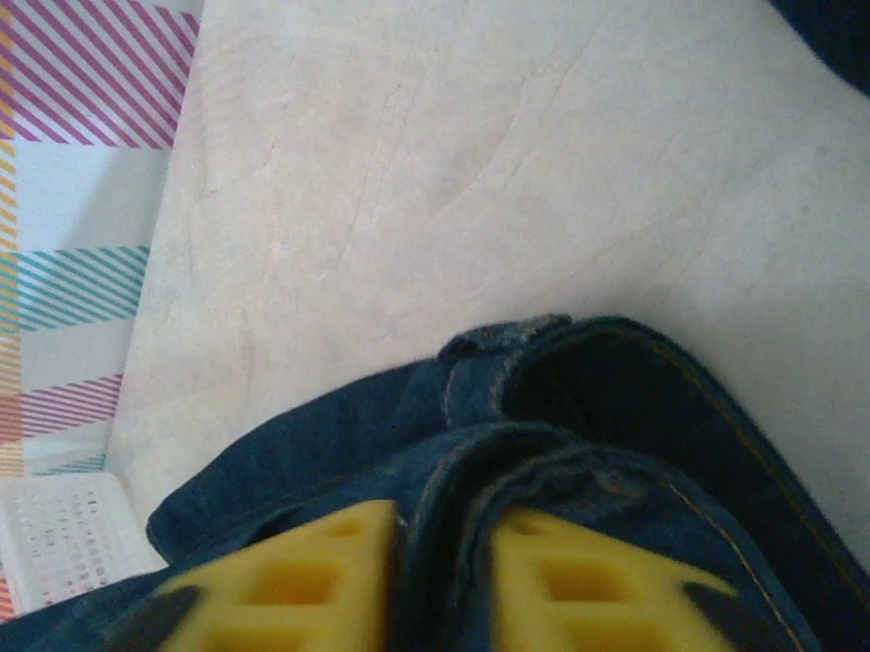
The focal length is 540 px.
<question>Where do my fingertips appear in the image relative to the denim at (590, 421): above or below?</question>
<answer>below</answer>
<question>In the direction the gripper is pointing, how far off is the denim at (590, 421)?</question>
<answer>0.048 m</answer>
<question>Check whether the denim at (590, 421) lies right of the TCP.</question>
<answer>yes</answer>
